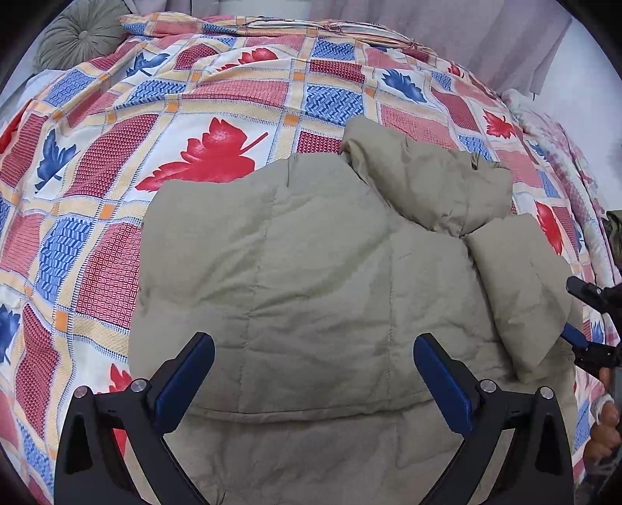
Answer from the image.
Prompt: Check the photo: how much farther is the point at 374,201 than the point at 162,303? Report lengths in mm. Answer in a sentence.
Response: The extra depth of the point at 374,201 over the point at 162,303 is 76 millimetres.

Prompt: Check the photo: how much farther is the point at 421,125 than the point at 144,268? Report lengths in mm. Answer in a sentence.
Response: The extra depth of the point at 421,125 over the point at 144,268 is 181 millimetres.

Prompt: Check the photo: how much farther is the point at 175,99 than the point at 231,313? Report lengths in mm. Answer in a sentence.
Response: The extra depth of the point at 175,99 over the point at 231,313 is 94 millimetres.

